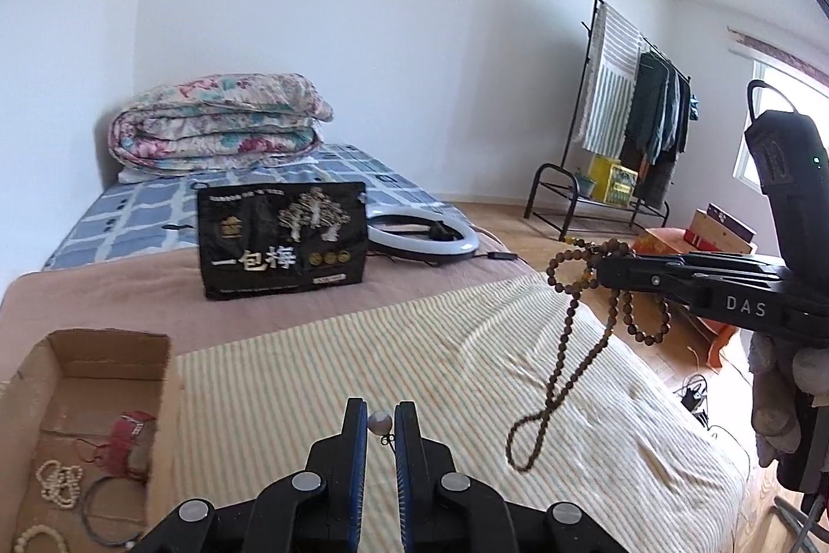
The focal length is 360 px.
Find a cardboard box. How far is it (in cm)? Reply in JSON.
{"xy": [70, 360], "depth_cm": 28.8}
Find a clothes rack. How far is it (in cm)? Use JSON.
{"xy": [564, 230], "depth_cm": 181.0}
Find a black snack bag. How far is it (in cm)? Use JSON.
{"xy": [266, 238], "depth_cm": 45.8}
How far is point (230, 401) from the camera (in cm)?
33.4
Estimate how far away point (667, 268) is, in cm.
14.4
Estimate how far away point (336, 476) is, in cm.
8.5
